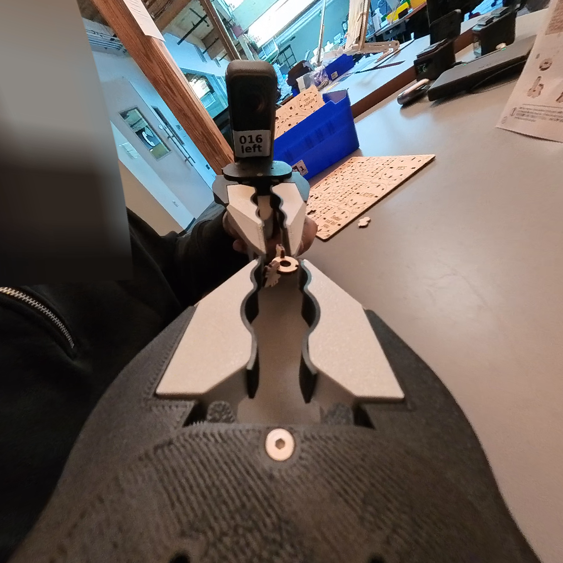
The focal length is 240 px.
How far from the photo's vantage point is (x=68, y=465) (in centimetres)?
5.0

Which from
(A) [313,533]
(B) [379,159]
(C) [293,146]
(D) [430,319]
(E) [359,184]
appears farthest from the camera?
(C) [293,146]

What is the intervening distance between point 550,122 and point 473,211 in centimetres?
11.8

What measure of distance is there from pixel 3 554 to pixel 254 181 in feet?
1.05

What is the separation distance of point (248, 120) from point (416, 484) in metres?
0.27

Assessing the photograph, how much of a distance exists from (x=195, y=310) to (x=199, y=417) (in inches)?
1.57

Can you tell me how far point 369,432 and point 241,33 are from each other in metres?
7.27

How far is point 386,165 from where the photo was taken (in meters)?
0.36

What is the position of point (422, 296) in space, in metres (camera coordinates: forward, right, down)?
(0.181, 0.108, 0.012)

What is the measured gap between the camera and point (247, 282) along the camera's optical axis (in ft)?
0.36

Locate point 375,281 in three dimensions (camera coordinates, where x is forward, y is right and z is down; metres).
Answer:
(0.216, 0.086, 0.000)

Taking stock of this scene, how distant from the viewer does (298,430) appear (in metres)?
0.05

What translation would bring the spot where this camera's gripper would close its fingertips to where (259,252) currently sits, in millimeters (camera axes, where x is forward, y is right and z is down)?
(13, -16, -6)

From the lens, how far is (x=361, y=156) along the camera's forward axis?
0.45 m

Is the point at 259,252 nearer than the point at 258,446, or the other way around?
the point at 258,446

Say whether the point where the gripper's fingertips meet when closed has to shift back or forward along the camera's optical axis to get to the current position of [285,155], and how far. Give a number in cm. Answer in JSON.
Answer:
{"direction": "forward", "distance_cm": 32.2}

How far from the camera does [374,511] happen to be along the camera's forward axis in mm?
41

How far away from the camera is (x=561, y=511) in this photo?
0.09 metres

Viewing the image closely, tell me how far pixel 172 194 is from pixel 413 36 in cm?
429.7

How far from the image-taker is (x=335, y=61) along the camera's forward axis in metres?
1.59

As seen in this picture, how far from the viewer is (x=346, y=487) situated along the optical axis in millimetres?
44

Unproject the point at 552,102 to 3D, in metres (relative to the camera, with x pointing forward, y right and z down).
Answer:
(0.221, 0.253, -0.168)

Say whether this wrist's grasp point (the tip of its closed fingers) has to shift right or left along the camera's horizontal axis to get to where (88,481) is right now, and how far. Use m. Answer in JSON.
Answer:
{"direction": "left", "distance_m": 0.039}

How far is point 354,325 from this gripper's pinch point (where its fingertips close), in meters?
0.08

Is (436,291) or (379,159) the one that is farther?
(379,159)

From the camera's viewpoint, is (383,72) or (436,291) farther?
(383,72)

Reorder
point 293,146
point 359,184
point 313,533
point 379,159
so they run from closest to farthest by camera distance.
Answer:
point 313,533 → point 359,184 → point 379,159 → point 293,146
